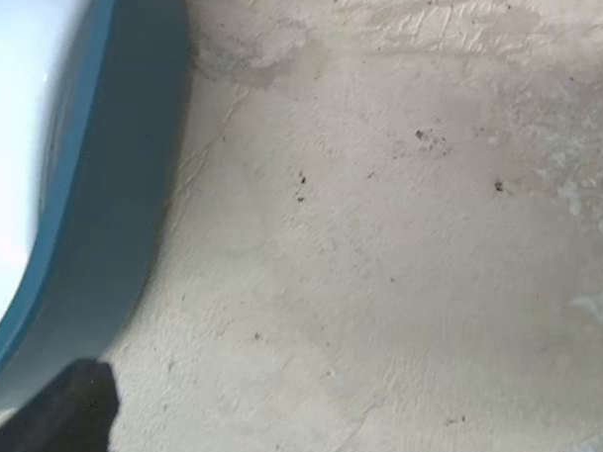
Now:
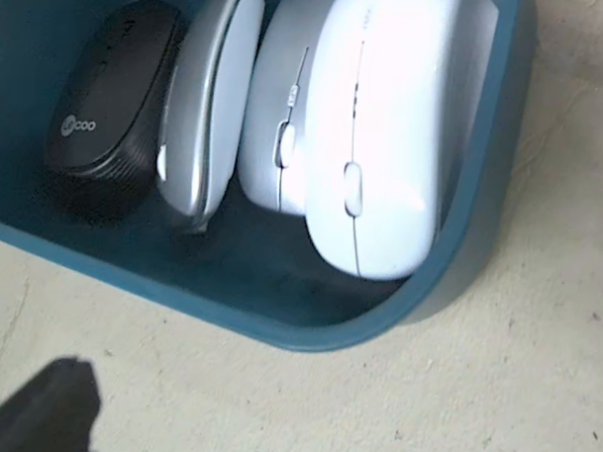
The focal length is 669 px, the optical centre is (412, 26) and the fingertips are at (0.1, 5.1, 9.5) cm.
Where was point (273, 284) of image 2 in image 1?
out of view
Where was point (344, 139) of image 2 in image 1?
out of view
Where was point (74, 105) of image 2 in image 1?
out of view
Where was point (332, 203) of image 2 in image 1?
out of view
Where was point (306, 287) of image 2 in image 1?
out of view
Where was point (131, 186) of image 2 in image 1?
out of view
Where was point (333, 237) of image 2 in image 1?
out of view
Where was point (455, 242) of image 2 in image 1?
[34, 300]
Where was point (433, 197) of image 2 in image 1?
[35, 247]
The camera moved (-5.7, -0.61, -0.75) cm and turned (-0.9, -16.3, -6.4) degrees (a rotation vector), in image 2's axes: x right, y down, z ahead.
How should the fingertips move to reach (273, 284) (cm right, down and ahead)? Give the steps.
Match in image 1: out of view, so can't triangulate
Depth by eye ~ 25.8 cm
Right of the camera ~ -5.3 cm
Down from the camera ~ 9.3 cm
From the fingertips = (right, down, depth) - fingertips = (-5.3, 9.3, 25.8) - (0.1, 5.1, 9.5) = (-5.4, 4.2, 16.3) cm
If I closed now, would that point be between the fingertips? no
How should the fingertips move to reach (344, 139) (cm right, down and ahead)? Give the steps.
Match in image 1: out of view, so can't triangulate
Depth by eye ~ 21.7 cm
Right of the camera ~ -2.2 cm
Down from the camera ~ 3.4 cm
From the fingertips = (right, down, depth) - fingertips = (-2.2, 3.4, 21.7) - (0.1, 5.1, 9.5) = (-2.3, -1.7, 12.2) cm
If I closed now, would that point be between the fingertips? no
